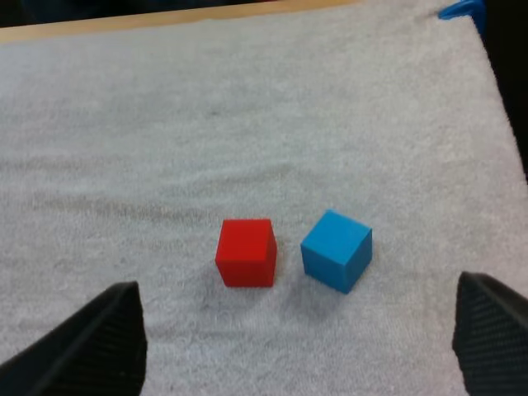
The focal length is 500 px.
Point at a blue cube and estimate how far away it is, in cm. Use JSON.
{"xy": [337, 250], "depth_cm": 36.3}
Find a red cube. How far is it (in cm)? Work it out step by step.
Position in the image: (246, 252)
Edges: (246, 219), (246, 287)
Span in the image = 287 - 219 = 68 px
Actual span: about 5.4 cm
Depth = focal length * actual span / span in the image = 500 * 5.4 / 68 = 39.7 cm
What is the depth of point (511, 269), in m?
0.38
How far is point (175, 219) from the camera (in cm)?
46.0
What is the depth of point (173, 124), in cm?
55.0
